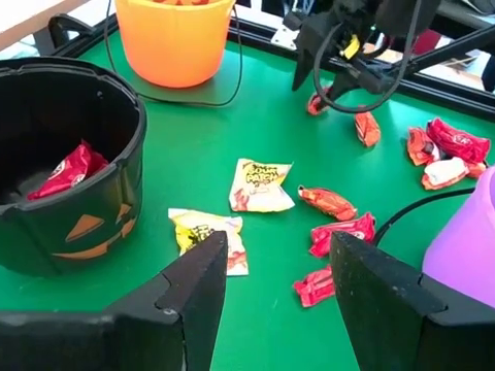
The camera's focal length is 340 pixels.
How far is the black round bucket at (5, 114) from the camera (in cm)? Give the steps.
Actual span ≈ 18.9 cm
Opposite edges: (25, 59), (25, 273)
Span in the image = 273 - 59 = 214 px
Depth = focal length · actual span / span in the image = 340 · 18.9 / 214 = 30.0 cm
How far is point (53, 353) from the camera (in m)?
0.036
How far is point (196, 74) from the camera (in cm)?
49.9
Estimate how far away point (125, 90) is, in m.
0.292
